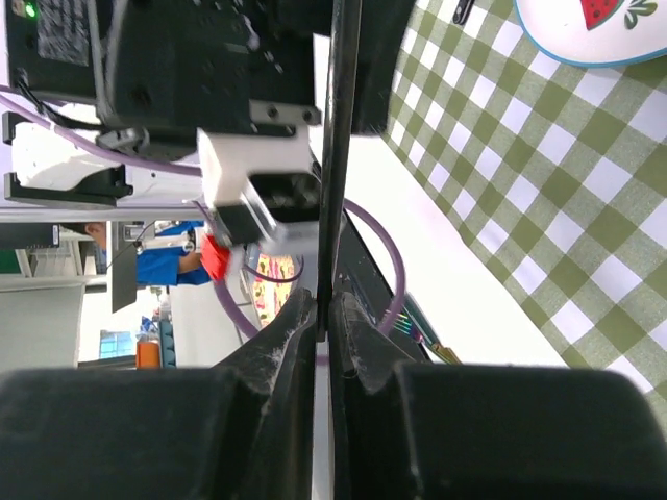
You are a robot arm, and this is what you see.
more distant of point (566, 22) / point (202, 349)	Point (202, 349).
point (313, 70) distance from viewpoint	8.4 inches.
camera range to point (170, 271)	72.3 inches.
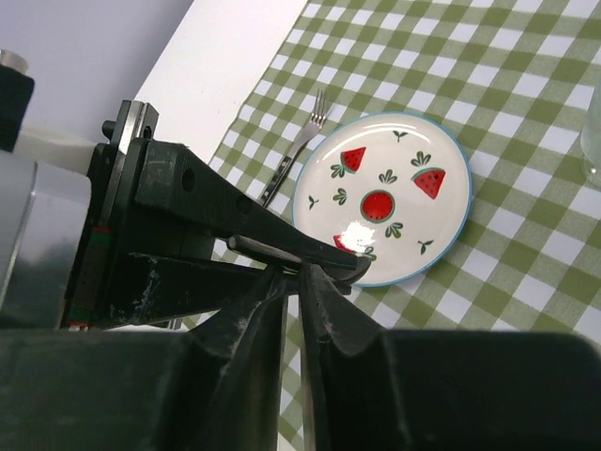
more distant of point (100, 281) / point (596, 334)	Point (596, 334).
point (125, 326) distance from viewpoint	4.5 inches.
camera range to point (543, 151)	14.0 inches.
